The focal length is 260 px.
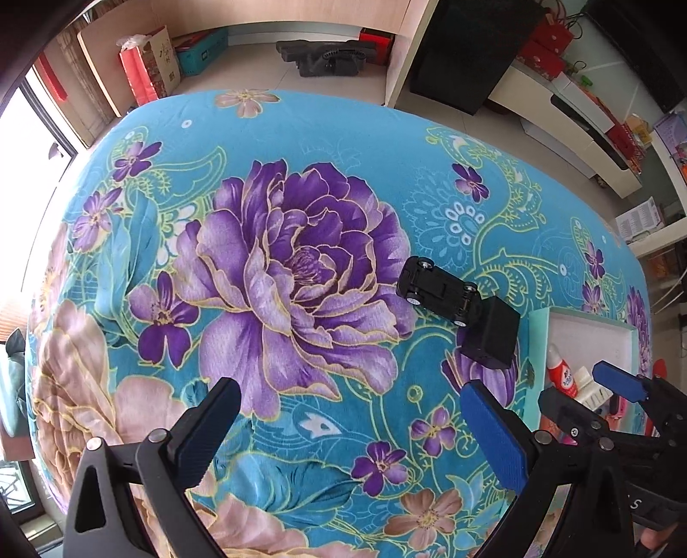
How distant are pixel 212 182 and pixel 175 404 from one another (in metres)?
0.191

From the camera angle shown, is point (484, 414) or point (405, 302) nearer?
point (484, 414)

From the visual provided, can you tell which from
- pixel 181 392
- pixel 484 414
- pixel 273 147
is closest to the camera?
pixel 484 414

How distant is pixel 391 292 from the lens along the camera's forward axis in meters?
0.205

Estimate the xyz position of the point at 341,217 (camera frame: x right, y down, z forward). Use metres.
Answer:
(-0.005, -0.069, 0.209)

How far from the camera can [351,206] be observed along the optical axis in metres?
0.211

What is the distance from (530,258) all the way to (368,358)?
207 millimetres

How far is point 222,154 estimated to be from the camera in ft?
0.668

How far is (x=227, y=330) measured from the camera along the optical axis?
0.584ft

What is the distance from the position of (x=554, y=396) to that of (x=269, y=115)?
13.61 inches

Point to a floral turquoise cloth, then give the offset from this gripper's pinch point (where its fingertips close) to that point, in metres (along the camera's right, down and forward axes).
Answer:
(300,241), offset (-0.038, -0.083, 0.070)

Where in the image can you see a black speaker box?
(463, 52)

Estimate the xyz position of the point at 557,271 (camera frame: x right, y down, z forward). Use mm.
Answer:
(247, -36, 238)

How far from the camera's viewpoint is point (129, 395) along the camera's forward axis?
150 mm

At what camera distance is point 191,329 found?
6.81 inches

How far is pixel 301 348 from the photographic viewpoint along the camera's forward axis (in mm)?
185

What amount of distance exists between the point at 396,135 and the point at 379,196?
88 mm

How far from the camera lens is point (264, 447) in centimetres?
16.4
